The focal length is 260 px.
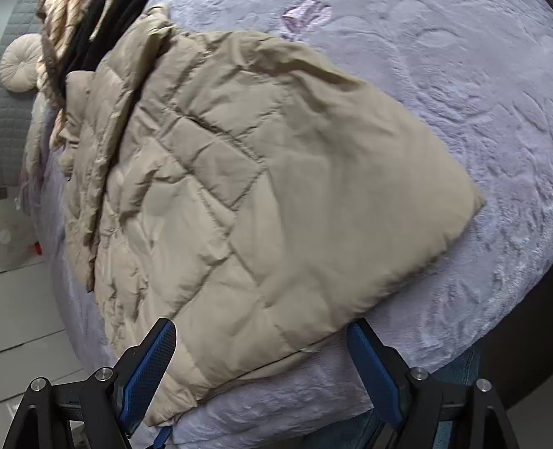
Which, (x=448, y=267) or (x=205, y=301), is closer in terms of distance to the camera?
(x=448, y=267)

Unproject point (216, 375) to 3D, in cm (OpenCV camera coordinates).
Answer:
(-4.3, 11.1, 16.1)

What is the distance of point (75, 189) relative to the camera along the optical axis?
35.7cm

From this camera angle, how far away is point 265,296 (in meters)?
0.133

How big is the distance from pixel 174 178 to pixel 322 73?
140 mm

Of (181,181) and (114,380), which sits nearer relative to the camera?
(114,380)

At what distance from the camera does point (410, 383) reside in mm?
62

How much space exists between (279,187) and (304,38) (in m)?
0.138

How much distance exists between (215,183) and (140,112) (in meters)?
0.163

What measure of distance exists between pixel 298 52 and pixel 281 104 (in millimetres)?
37

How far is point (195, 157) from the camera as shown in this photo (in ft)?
0.582

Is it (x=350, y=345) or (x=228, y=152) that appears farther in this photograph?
(x=228, y=152)

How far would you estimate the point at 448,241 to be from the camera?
78 mm

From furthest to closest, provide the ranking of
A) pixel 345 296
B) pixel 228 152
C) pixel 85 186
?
1. pixel 85 186
2. pixel 228 152
3. pixel 345 296

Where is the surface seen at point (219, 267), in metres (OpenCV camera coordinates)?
(-0.036, 0.027, 0.158)

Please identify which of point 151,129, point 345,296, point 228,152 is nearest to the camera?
point 345,296

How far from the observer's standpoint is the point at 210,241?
0.537 ft

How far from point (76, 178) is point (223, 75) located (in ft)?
1.142

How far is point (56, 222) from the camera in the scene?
26.02 inches

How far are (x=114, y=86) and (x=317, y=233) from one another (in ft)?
1.011

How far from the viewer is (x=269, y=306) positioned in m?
0.131

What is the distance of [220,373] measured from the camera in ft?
0.513

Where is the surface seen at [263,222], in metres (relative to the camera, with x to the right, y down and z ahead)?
(-0.007, -0.001, 0.140)
